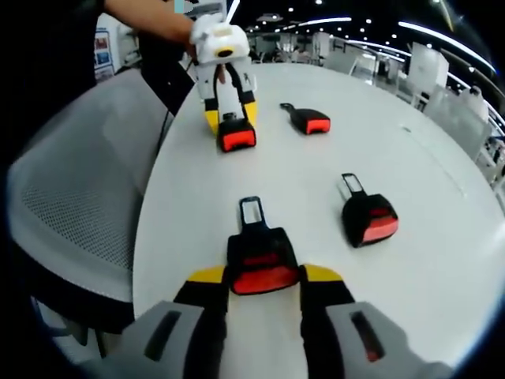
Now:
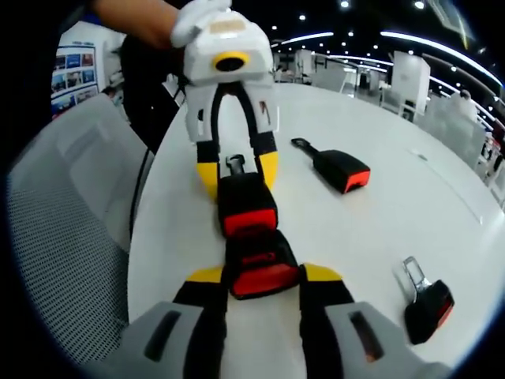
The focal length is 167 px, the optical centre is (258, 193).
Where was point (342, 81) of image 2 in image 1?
[352, 64]
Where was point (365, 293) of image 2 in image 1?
[306, 191]
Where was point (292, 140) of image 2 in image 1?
[281, 104]
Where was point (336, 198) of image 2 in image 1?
[301, 138]
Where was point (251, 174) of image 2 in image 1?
[240, 119]
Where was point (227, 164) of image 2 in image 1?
[224, 117]
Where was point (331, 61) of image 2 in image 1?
[349, 46]
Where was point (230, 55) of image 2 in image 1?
[224, 49]
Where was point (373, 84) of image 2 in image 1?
[392, 72]
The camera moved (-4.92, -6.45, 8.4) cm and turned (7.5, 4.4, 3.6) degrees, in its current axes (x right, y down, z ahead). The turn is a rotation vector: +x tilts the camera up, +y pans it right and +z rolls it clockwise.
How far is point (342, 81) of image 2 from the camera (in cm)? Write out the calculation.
In image 1: (352, 64)
Lens distortion: too large to triangulate
Depth by eye ≈ 105.2 cm
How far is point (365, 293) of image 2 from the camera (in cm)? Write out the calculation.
In image 1: (306, 191)
Lens distortion: too large to triangulate
Depth by eye ≈ 9.8 cm
